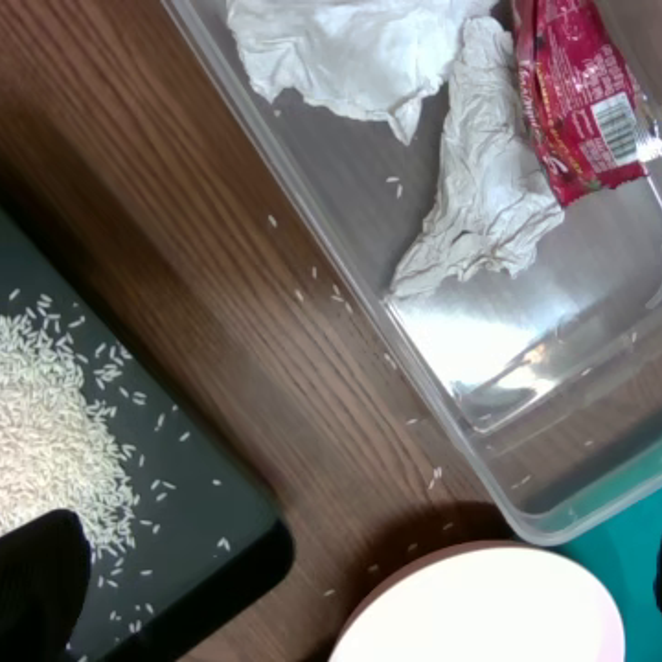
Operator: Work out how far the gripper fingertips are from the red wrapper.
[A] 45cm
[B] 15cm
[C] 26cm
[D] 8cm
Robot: [C]
